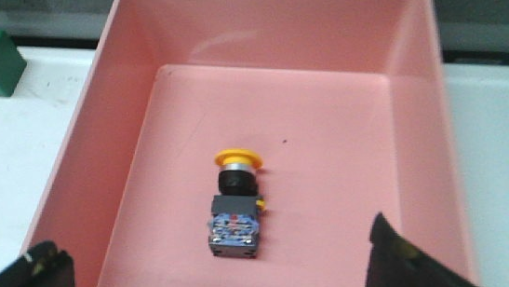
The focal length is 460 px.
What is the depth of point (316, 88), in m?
0.418
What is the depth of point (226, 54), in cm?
42.8
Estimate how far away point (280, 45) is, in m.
0.407
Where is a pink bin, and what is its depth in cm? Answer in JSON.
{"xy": [314, 73], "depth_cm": 42.8}
